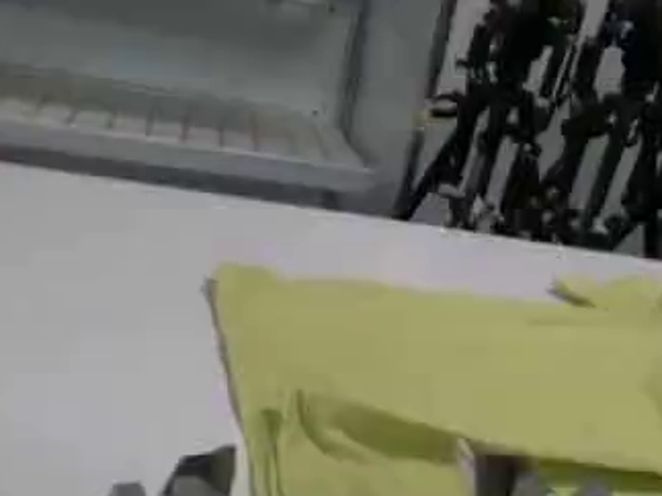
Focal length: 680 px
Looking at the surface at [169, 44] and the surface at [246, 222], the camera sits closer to the surface at [246, 222].
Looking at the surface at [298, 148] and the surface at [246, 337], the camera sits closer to the surface at [246, 337].
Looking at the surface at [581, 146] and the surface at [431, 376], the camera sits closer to the surface at [431, 376].
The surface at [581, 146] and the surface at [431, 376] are 0.993 m apart.
